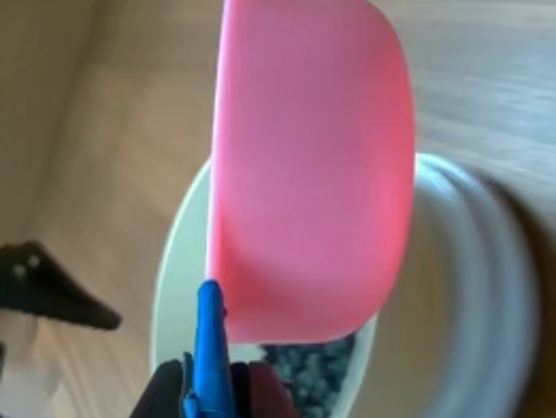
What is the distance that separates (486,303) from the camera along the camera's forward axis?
0.292m

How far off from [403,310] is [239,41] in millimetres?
159

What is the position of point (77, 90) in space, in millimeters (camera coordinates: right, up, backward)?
(-288, 170, -959)

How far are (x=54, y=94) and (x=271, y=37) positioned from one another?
91.1 cm

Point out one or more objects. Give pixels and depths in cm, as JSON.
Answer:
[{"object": "scoop", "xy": [312, 165], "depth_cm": 12.5}, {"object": "beans", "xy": [309, 374], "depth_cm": 32.8}, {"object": "bowl", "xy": [473, 291], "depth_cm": 29.2}, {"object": "handle", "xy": [209, 367], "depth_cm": 8.4}]

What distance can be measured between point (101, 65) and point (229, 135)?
82.5cm

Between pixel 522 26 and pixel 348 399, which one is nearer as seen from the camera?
pixel 348 399

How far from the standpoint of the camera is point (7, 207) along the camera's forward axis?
3.239ft

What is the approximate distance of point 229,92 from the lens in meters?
0.123

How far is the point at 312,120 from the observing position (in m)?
0.126

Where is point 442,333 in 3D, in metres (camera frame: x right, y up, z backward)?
(0.065, -0.049, -0.288)

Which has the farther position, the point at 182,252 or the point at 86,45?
the point at 86,45

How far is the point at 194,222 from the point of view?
37.6 cm

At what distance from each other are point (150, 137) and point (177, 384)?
0.634 m

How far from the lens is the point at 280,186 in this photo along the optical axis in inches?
4.84

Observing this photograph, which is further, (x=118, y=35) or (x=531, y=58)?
(x=118, y=35)

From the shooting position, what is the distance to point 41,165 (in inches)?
39.07

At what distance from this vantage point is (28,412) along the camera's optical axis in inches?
32.89
